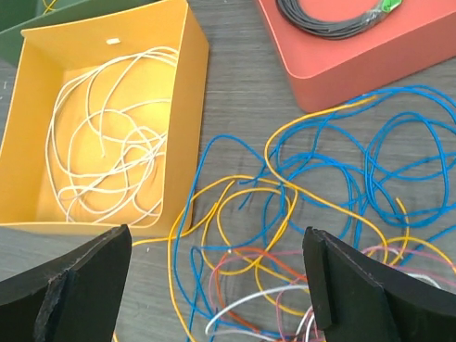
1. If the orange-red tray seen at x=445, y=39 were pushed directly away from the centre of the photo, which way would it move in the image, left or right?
Right
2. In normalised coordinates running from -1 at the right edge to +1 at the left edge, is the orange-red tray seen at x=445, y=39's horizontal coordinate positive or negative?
Negative
